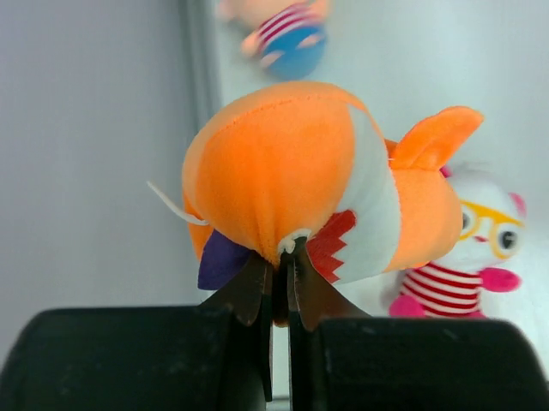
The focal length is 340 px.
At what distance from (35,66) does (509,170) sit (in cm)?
55.5

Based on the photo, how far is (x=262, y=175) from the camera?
0.108 metres

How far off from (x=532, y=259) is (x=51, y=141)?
55.7 centimetres

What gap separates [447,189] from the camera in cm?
17.1

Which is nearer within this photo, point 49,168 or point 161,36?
point 49,168

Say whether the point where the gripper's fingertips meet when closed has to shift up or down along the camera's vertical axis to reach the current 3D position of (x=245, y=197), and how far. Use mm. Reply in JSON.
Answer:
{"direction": "up", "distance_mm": 22}

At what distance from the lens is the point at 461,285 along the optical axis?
36.5 cm

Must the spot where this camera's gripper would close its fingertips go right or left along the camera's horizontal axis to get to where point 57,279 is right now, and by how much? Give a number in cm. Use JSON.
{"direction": "left", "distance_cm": 20.8}

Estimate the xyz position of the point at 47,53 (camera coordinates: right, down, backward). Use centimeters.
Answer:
(-23.9, -15.8, -34.2)

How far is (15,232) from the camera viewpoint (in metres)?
0.293

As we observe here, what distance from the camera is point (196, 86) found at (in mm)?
544

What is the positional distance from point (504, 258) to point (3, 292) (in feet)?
1.610

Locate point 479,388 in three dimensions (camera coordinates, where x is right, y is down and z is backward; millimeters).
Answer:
(18, 16, -29)

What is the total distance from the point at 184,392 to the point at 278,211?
0.083 metres

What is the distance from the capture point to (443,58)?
45.7cm

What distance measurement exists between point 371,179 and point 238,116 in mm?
58

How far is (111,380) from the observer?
0.030 metres

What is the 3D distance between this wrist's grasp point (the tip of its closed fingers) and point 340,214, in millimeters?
32

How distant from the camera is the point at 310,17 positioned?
43.8 cm

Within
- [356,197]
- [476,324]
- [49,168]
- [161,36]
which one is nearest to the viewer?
[476,324]

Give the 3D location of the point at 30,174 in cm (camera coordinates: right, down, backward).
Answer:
(-23.0, -3.0, -30.7)

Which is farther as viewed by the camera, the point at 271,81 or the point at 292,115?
the point at 271,81

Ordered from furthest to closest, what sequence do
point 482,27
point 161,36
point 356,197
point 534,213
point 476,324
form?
1. point 161,36
2. point 482,27
3. point 534,213
4. point 356,197
5. point 476,324

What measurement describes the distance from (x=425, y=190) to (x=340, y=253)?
0.174ft

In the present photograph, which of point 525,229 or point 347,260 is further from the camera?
point 525,229

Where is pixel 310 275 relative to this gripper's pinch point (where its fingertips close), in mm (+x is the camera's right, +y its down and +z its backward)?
(9, 2, 49)

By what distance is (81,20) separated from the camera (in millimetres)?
378
